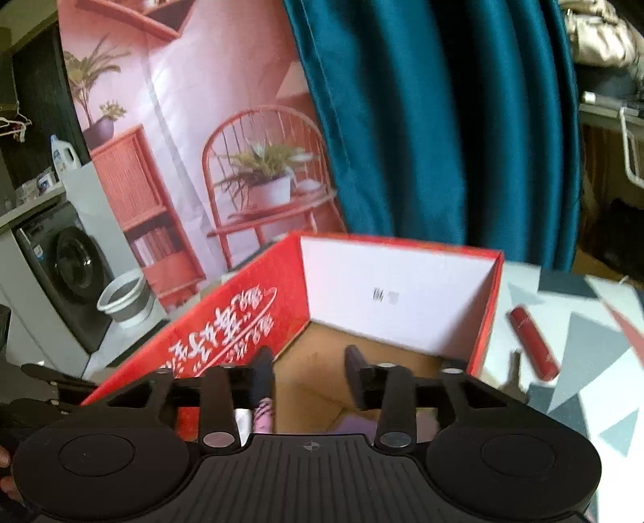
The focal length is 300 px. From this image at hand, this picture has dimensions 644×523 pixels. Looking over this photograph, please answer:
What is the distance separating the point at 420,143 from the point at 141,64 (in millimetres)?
940

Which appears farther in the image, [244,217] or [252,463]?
[244,217]

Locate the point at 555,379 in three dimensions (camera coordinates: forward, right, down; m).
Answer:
(0.229, 0.266, 0.108)

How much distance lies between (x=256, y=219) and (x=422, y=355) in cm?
86.1

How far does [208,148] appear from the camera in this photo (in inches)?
35.32

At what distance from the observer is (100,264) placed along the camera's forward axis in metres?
1.68

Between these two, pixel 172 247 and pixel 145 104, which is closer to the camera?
pixel 145 104

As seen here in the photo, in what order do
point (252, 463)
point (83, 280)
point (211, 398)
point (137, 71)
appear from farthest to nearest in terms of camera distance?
point (83, 280)
point (137, 71)
point (211, 398)
point (252, 463)

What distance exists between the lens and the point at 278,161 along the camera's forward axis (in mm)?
981

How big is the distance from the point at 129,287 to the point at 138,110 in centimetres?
127.5

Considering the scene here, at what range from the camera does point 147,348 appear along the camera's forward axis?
0.760ft

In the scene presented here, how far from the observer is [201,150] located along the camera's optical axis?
89.3cm

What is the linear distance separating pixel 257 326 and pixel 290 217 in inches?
31.74

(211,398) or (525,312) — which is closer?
(211,398)

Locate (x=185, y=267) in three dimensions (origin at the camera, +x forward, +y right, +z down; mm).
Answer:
(1060, -465, -45)

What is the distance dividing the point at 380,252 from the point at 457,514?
10.96 inches

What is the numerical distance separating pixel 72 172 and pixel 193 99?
54.07 inches

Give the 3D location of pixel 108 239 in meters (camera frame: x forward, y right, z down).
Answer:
(1.727, -1.394, -0.282)

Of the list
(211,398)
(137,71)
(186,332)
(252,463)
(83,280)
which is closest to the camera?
(252,463)

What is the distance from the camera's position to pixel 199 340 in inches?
10.73

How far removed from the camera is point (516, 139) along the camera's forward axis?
0.34 m

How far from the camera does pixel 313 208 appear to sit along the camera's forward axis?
42.86 inches

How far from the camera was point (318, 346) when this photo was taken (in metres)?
0.37
